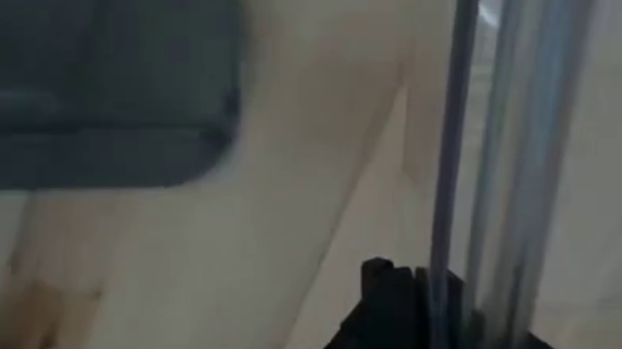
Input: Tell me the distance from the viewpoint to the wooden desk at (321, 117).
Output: 24.8 cm.
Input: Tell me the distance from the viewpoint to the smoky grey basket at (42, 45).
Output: 24.2 cm.
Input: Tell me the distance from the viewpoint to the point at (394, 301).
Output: 8.1 cm.
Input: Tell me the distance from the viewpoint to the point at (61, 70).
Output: 24.4 cm.
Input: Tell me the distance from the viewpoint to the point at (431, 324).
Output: 8.1 cm.
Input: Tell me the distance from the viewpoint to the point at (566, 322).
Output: 27.1 cm.
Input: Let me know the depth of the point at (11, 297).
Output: 26.5 cm.
